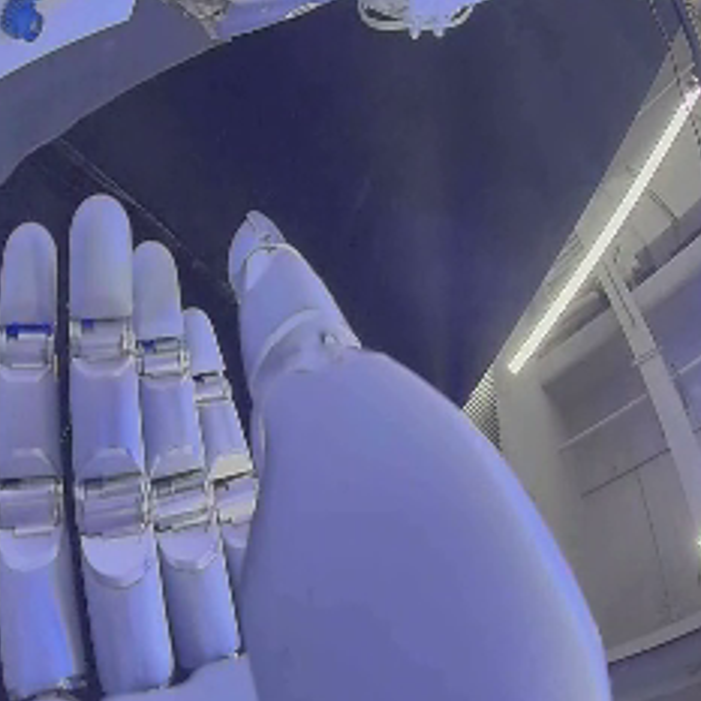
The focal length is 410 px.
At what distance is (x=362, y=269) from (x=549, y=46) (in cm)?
77.7

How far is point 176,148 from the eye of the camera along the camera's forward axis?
911 millimetres

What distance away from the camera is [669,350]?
7.644 ft

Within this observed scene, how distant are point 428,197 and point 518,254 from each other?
38.0cm

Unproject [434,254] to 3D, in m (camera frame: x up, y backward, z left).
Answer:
(0.236, -1.224, -0.257)

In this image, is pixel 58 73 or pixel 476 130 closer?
pixel 58 73

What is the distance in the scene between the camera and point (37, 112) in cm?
24.6

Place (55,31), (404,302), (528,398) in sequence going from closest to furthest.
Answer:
(55,31) < (404,302) < (528,398)

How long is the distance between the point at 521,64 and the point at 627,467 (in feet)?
7.91

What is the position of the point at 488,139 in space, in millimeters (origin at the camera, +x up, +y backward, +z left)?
(490, -1097, -402)

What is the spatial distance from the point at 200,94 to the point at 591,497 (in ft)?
9.74

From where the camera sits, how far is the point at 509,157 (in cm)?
113.5

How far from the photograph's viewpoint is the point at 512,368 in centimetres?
251.0

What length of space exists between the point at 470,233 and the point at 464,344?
33.5cm

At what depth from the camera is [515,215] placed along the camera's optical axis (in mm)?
1227

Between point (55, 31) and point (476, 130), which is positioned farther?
point (476, 130)

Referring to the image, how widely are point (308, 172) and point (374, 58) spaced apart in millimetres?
290

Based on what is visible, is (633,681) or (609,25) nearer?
(609,25)

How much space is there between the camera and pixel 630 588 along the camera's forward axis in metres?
2.03

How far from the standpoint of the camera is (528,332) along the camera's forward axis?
2.49m

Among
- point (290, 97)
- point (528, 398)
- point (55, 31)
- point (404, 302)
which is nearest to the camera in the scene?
point (55, 31)

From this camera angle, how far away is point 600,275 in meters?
2.64

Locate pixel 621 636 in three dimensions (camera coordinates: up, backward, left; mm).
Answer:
(-1299, -1885, -1657)
